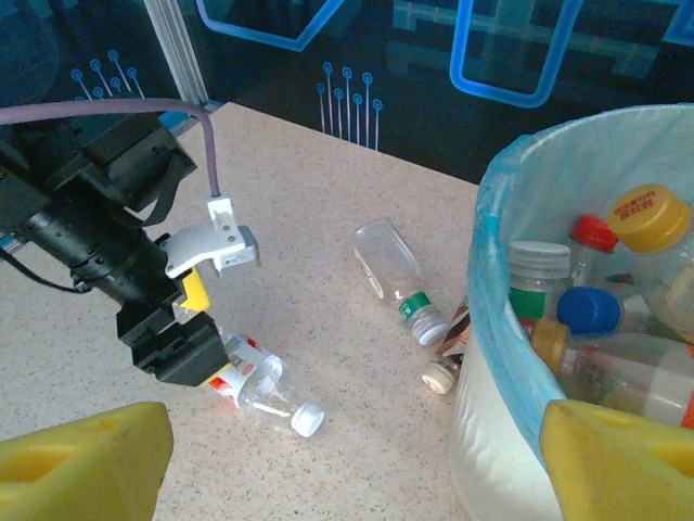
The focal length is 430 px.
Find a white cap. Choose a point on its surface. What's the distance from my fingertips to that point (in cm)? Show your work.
Where the fingertips would meet: pixel (354, 422), depth ≈ 9.3 cm
White cap: pixel (309, 415), depth ≈ 42.9 cm
Ahead = object depth - fingertip depth = 42.9 - 9.3 = 33.6 cm
Right of the fingertips ≈ -4.1 cm
Down from the fingertips ≈ 11.7 cm
Total distance = √(ahead² + right² + down²) = √(33.6² + (-4.1)² + 11.7²) = 35.8 cm
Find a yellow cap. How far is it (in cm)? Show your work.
Location: (648, 217)
Opposite edges: (625, 193), (674, 242)
Apparent size = √((674 - 625)² + (242 - 193)²) = 69 px
Actual size ≈ 3.2 cm
Distance = focal length · actual size / apparent size = 430 · 3.2 / 69 = 19.9 cm
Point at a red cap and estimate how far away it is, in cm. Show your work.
Location: (591, 232)
Opposite edges: (590, 247), (601, 220)
Apparent size = √((601 - 590)² + (247 - 220)²) = 29 px
Actual size ≈ 2.1 cm
Distance = focal length · actual size / apparent size = 430 · 2.1 / 29 = 31.1 cm
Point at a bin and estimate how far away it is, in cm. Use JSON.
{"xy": [557, 174], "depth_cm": 27.1}
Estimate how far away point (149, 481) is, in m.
0.084
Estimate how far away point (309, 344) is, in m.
0.503
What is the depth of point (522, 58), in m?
0.505
